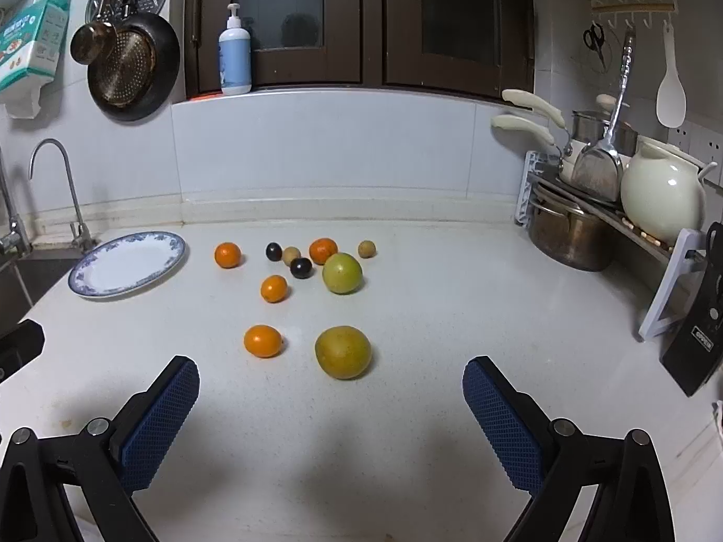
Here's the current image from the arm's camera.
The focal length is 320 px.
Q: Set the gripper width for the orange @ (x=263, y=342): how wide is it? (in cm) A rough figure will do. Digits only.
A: 4
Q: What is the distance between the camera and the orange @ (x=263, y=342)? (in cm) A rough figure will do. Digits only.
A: 30
